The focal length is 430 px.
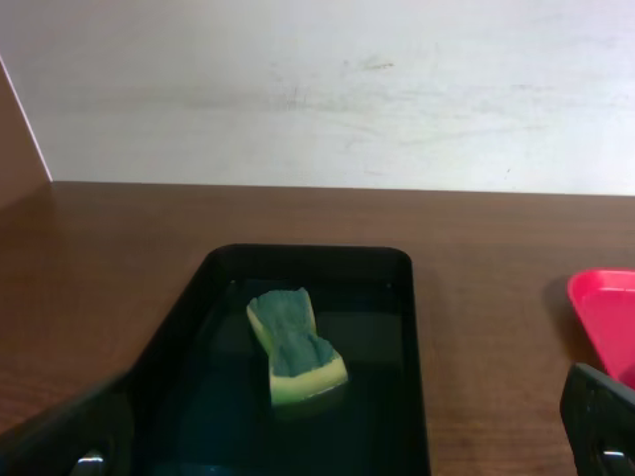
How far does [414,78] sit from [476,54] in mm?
80

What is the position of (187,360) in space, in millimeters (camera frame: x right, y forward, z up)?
(-100, 342, -95)

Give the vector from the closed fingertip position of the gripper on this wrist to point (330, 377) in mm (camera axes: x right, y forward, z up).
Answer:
(2, 205, -63)

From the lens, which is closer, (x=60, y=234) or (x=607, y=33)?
(x=607, y=33)

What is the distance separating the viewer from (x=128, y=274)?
1.514 feet

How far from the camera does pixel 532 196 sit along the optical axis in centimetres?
57.2

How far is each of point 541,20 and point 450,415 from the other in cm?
45.9

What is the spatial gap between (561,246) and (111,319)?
0.465 metres

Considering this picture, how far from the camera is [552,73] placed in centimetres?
50.4

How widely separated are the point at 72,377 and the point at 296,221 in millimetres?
290

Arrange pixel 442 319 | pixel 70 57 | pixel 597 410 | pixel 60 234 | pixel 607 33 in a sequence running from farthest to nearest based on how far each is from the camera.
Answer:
pixel 70 57 → pixel 60 234 → pixel 607 33 → pixel 442 319 → pixel 597 410

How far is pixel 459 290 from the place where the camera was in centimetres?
40.1

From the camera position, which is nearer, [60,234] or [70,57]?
[60,234]

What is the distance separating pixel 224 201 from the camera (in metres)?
0.610

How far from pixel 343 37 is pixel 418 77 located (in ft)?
0.349

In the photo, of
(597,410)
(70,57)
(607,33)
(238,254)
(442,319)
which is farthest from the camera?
(70,57)

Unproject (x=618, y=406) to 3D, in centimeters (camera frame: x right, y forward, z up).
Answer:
(5.4, 7.2, -3.0)

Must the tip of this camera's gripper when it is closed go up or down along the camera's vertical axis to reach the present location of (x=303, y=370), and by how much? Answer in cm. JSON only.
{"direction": "down", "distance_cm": 5.5}

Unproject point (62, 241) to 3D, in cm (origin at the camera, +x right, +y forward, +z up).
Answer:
(-30.1, 53.5, -0.4)

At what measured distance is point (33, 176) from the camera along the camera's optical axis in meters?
0.689

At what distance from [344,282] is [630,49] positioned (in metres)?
0.440

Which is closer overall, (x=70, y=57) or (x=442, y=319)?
(x=442, y=319)

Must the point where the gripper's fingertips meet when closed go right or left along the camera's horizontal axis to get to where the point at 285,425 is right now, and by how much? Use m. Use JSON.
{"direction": "left", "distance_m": 0.028}

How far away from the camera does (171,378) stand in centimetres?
32.3

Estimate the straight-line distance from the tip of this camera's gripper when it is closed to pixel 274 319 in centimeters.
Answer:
24.1

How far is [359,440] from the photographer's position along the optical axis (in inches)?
10.65

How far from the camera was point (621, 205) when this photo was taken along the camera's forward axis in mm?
534
